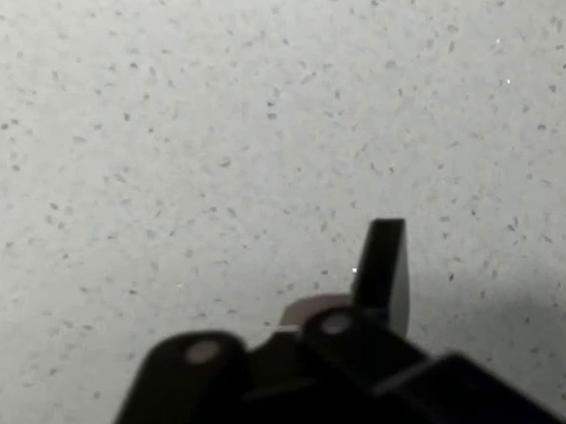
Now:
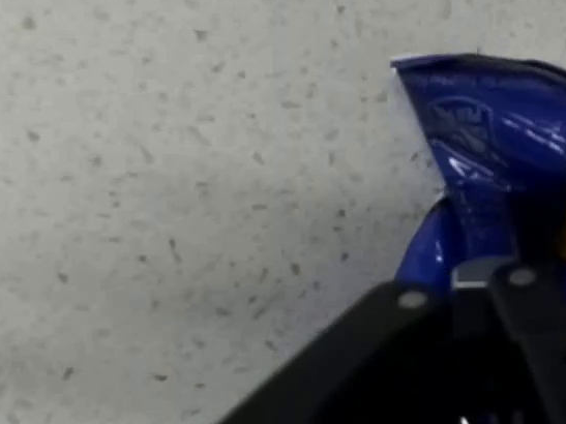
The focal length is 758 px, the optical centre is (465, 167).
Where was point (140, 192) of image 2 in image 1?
out of view
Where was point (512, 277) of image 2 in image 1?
on the gripper
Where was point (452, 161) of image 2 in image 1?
out of view
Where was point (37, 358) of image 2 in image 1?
out of view
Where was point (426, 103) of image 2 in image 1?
out of view
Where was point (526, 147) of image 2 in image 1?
out of view
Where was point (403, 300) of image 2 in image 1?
on the gripper
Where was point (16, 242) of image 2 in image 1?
out of view
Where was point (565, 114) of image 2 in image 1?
out of view
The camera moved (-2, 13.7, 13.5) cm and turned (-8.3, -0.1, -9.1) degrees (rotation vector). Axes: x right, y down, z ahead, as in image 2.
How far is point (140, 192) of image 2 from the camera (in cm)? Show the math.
Same point in image 1: out of view, so can't triangulate
Depth ≈ 17.5 cm
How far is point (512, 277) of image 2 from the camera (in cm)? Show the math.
Same point in image 1: it moves with the camera, so can't triangulate
Depth ≈ 12.7 cm
